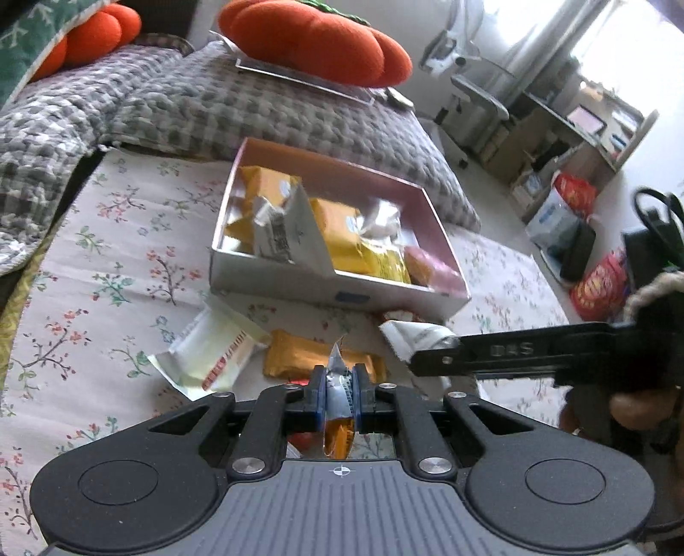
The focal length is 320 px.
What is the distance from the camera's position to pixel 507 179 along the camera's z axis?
213.3cm

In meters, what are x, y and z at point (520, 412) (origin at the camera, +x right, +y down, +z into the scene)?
(0.206, 0.136, 0.311)

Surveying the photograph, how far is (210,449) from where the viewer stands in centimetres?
6.9

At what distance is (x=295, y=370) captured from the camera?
0.781 feet

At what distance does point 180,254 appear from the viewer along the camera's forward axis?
261 mm

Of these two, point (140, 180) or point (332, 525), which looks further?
point (140, 180)

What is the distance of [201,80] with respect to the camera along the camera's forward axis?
338 millimetres

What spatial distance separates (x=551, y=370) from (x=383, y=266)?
206mm

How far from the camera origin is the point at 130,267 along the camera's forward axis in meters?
0.23

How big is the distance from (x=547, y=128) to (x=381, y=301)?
2.44 metres

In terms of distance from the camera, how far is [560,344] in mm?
126

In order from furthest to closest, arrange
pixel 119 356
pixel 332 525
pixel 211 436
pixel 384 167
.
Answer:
pixel 384 167 > pixel 119 356 > pixel 211 436 > pixel 332 525

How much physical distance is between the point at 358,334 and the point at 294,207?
129 millimetres

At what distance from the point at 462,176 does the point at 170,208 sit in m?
1.85

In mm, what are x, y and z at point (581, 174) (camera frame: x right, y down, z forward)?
(1431, -721, 1416)

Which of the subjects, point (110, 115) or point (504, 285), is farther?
point (504, 285)

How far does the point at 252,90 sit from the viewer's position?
0.36 metres

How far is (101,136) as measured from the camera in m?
0.27

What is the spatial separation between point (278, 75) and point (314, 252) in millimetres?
371

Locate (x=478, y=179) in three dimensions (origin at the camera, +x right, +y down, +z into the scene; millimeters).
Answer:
(900, -764, 1887)

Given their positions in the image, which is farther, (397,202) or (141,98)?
(397,202)

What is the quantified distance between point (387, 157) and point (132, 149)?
349mm

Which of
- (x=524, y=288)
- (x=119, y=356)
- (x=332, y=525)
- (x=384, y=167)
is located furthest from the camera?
(x=524, y=288)
